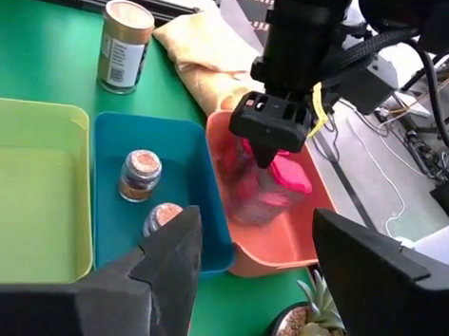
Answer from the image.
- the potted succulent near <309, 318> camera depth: 28.4 cm
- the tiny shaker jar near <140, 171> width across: 3.8 cm
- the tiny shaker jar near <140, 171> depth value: 31.8 cm
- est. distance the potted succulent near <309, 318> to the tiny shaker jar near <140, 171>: 21.7 cm
